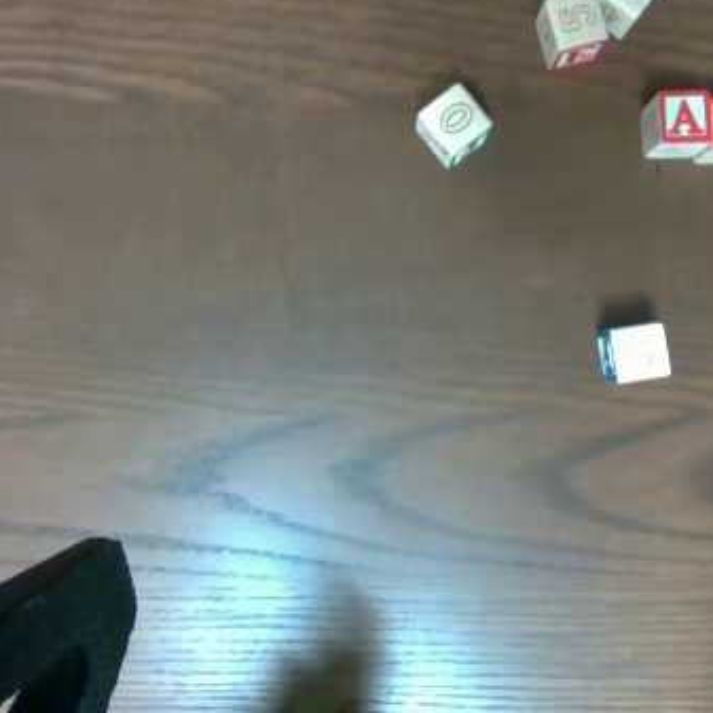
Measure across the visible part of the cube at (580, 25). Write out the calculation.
True size ≈ 3.5 cm
Opposite edges: (541, 36), (604, 20)
Size in the image = √((604 - 541)² + (36 - 20)²) = 65 px
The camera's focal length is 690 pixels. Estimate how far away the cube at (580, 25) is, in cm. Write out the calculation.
Distance from the camera = focal length · true size / size in the image = 690 · 3.5 / 65 = 37.2 cm
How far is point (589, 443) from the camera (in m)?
0.405
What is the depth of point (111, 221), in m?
0.392
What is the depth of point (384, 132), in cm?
40.2
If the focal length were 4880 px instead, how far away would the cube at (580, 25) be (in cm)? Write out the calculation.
Distance from the camera = focal length · true size / size in the image = 4880 · 3.5 / 65 = 262.8 cm
